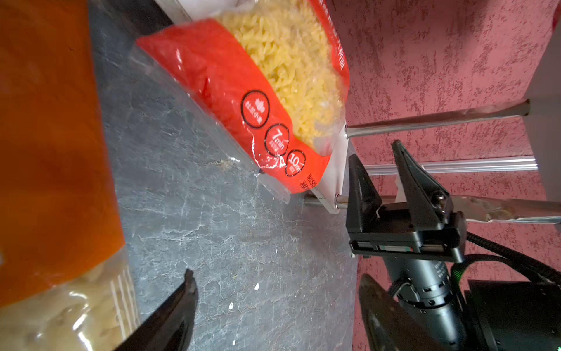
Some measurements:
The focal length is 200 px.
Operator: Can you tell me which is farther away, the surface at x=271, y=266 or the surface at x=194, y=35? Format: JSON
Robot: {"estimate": "surface at x=271, y=266"}
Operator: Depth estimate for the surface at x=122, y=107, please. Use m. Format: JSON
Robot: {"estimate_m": 0.156}
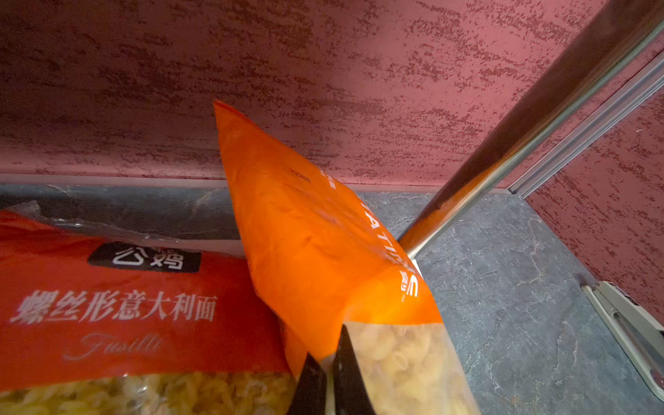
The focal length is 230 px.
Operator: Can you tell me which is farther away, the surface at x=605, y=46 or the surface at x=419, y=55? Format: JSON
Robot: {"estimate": "surface at x=419, y=55"}
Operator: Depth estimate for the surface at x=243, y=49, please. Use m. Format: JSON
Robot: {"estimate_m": 0.230}
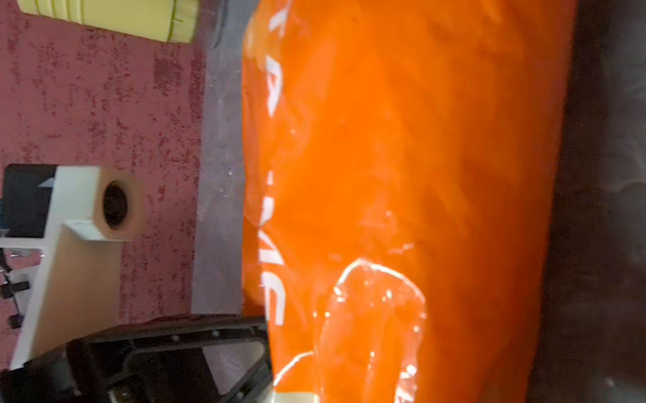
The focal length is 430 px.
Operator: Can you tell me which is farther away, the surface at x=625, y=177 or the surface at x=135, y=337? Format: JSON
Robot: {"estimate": "surface at x=135, y=337"}
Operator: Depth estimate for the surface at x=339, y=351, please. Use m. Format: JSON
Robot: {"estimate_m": 0.086}
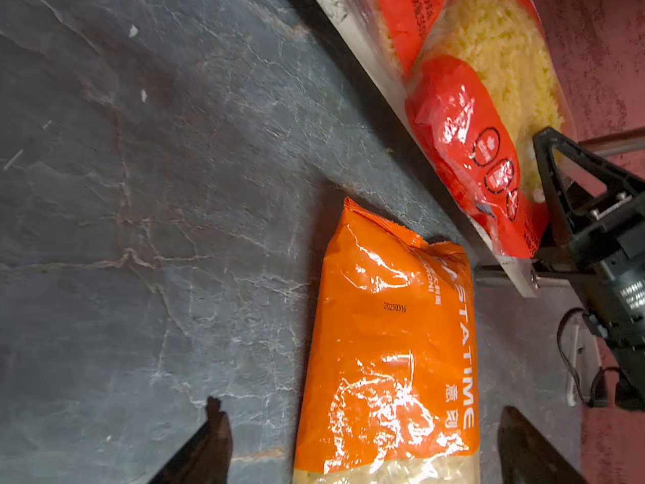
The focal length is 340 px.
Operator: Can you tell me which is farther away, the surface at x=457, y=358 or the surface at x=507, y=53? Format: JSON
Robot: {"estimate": "surface at x=457, y=358"}
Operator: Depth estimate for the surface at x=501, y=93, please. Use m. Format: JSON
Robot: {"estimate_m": 0.205}
